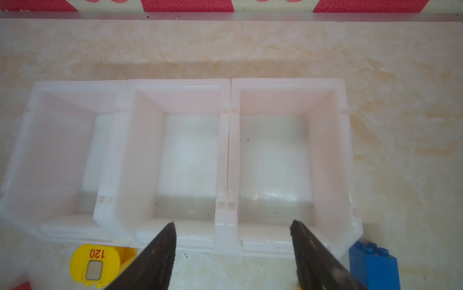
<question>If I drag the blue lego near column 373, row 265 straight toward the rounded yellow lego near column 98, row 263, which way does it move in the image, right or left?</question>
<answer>left</answer>
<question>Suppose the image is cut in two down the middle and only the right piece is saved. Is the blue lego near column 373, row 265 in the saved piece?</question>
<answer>yes</answer>
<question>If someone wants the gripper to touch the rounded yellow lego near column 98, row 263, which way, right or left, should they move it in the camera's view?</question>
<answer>left</answer>
